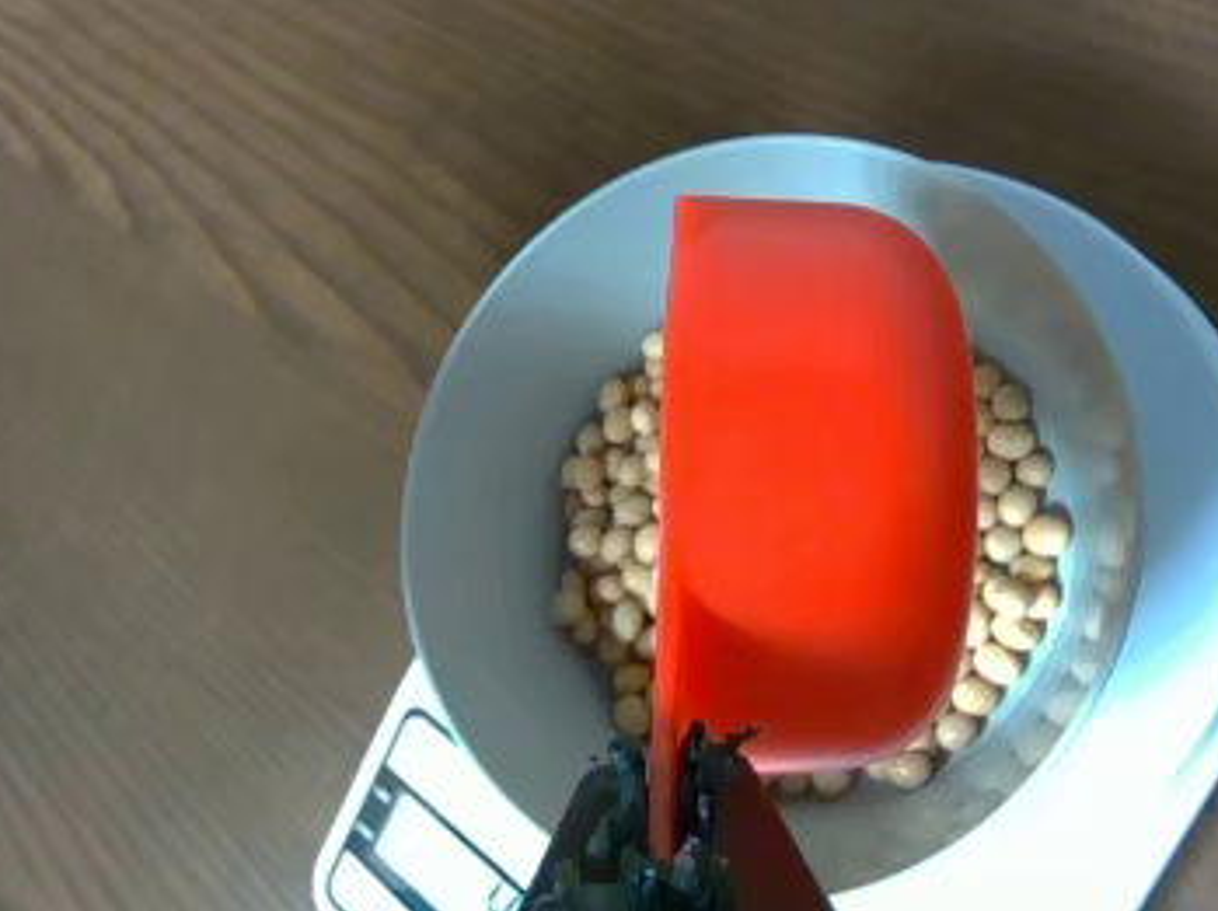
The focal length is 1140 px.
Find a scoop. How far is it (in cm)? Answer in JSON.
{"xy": [821, 441], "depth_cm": 11.7}
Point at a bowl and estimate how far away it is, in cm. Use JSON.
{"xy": [570, 308], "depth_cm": 21.0}
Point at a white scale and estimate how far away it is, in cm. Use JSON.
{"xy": [431, 849], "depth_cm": 25.8}
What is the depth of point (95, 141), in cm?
39.3
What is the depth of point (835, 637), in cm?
11.6
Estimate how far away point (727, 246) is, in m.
0.125
